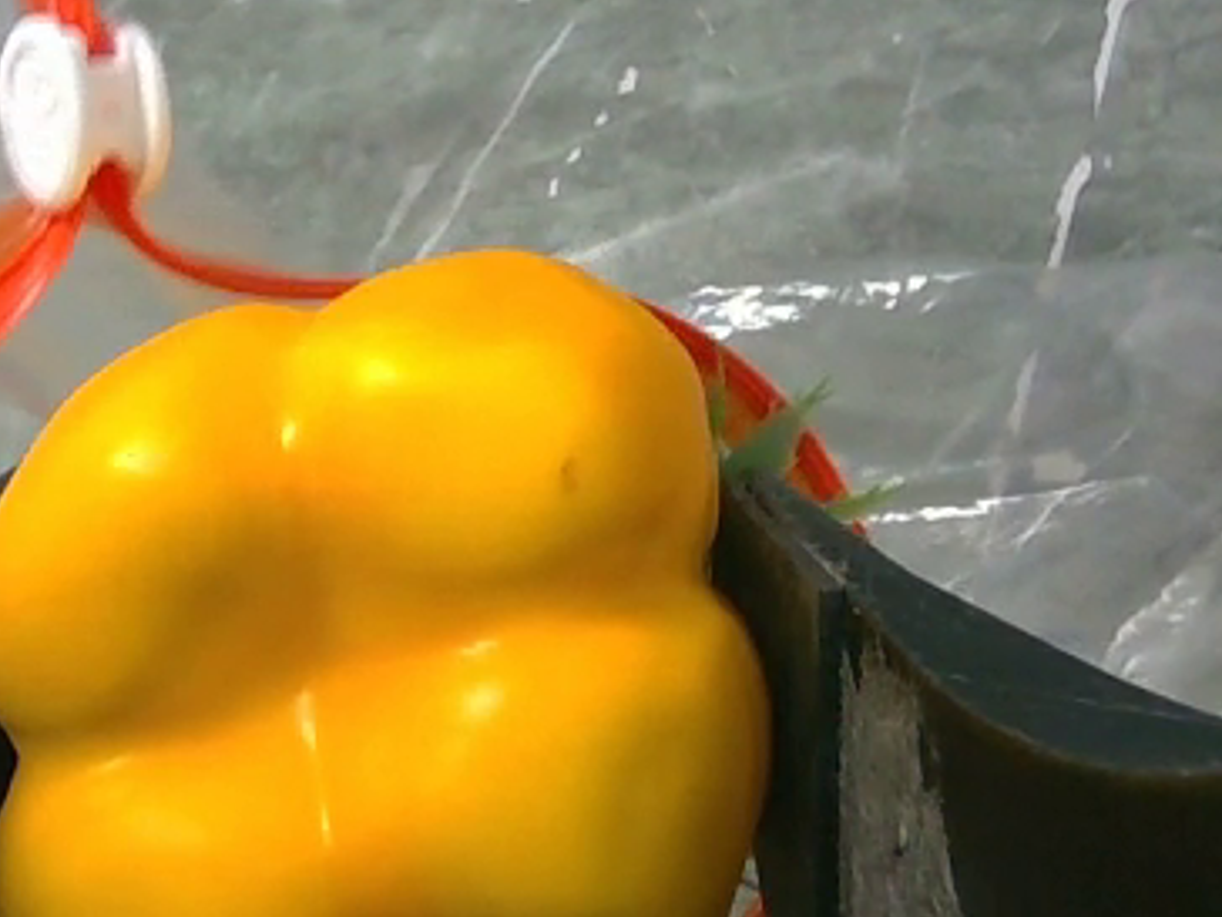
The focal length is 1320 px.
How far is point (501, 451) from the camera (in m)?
0.091
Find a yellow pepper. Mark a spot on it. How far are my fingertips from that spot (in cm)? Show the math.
Where the fingertips would meet: pixel (447, 486), depth ≈ 14.9 cm
Yellow pepper: pixel (370, 680), depth ≈ 9.4 cm
Ahead = object depth − fingertip depth = 9.4 − 14.9 = -5.5 cm
Right of the fingertips ≈ -0.4 cm
Down from the fingertips ≈ 0.8 cm
Straight-line distance = √(ahead² + right² + down²) = √((-5.5)² + (-0.4)² + 0.8²) = 5.6 cm
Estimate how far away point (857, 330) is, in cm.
26.9
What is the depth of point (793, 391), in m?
0.270
